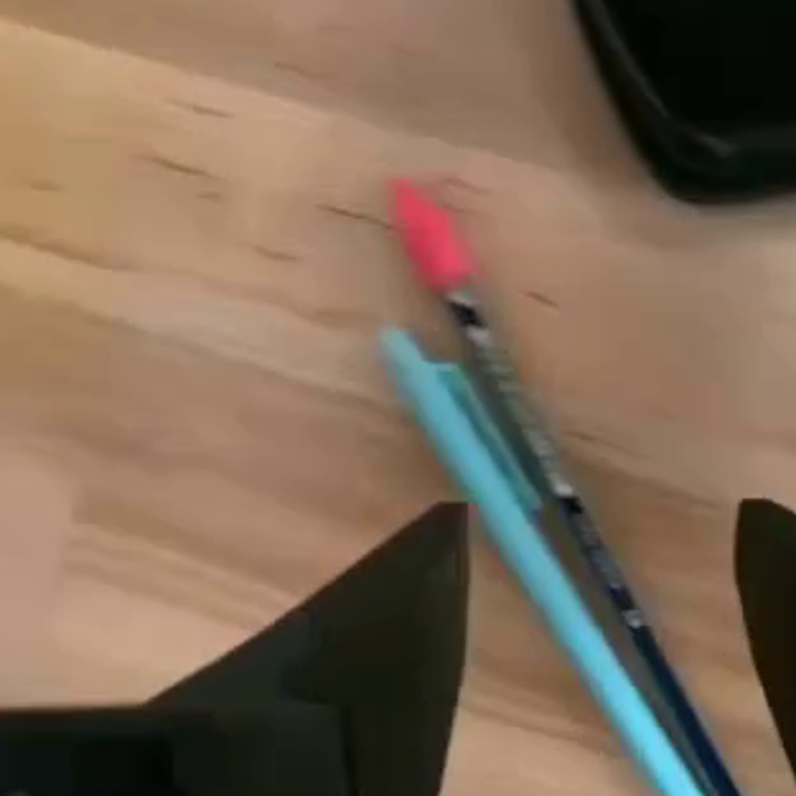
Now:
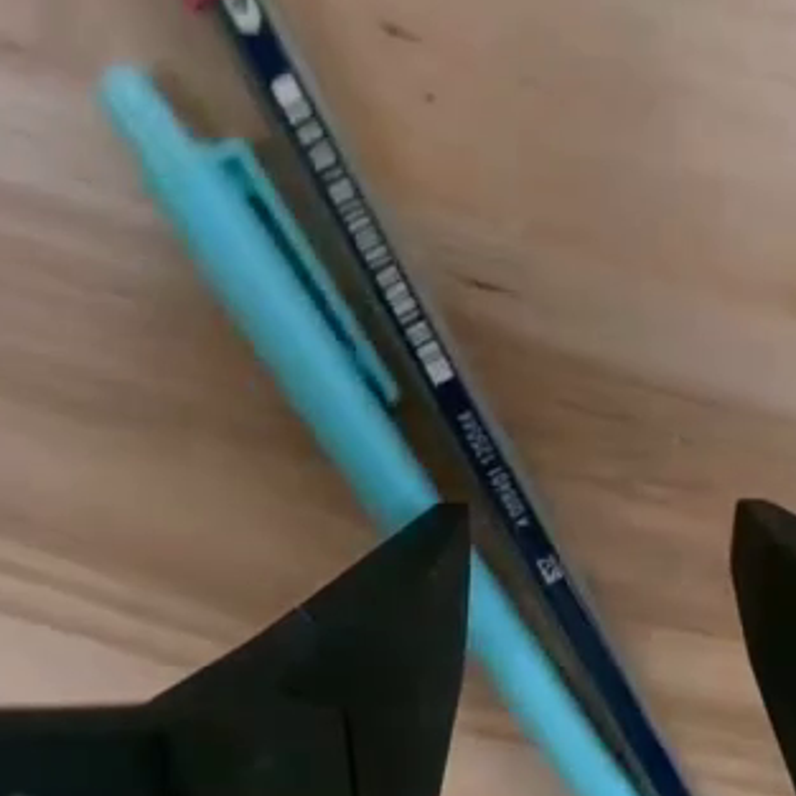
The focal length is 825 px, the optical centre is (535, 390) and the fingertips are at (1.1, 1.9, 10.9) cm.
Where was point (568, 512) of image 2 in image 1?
[648, 583]
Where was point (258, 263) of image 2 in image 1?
[456, 426]
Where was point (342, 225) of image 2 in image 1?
[504, 404]
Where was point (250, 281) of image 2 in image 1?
[451, 436]
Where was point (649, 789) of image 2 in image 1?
[714, 795]
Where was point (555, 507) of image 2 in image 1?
[638, 578]
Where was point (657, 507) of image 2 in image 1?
[707, 580]
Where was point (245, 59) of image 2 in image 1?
[454, 318]
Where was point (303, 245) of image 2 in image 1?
[484, 416]
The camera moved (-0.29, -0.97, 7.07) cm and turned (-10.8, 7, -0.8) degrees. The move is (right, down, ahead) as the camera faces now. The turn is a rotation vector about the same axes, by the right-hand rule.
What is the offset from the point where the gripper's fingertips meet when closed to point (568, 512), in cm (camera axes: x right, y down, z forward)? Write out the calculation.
In image 1: (648, 583)
Lens distortion: small
Corrected for the turn = (648, 583) rotated by (10.8, -7, 0.8) degrees = (543, 424)
Parallax in y = 424 - 512 = -88 px
Pixels from centre = 424 - 390 = 34 px
Depth = (focal length * move down - pixels from centre * move ahead) / parallax = (825 * (-0.97) - 34 * 7.07) / (-88) = (-800.25 - 240.38) / (-88) = -1040.63 / (-88) = 11.8 cm
Right of the camera = (x - centre x) * depth / focal length = (568 - 535) * 11.8 / 825 = 0.5 cm
Down from the camera = (y - centre y) * depth / focal length = (512 - 390) * 11.8 / 825 = 1.7 cm
From the fingertips = (right, down, depth) - fingertips = (0.5, 1.7, 11.8) - (1.1, 1.9, 10.9) = (-0.6, -0.2, 0.9) cm
Would closing now pinch that exact spot? maybe
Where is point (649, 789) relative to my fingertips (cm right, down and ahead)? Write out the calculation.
In image 1: (714, 795)
Lens distortion: small
Corrected for the turn = (714, 795) rotated by (10.8, -7, 0.8) degrees = (598, 613)
Parallax in y = 613 - 789 = -176 px
Pixels from centre = 613 - 390 = 223 px
Depth = (focal length * move down - pixels from centre * move ahead) / parallax = (825 * (-0.97) - 223 * 7.07) / (-176) = (-800.25 - 1576.61) / (-176) = -2376.86 / (-176) = 13.5 cm
Right of the camera = (x - centre x) * depth / focal length = (649 - 535) * 13.5 / 825 = 1.9 cm
Down from the camera = (y - centre y) * depth / focal length = (789 - 390) * 13.5 / 825 = 6.5 cm
From the fingertips = (right, down, depth) - fingertips = (1.9, 6.5, 13.5) - (1.1, 1.9, 10.9) = (0.8, 4.6, 2.6) cm
Would closing now pinch that exact spot? no
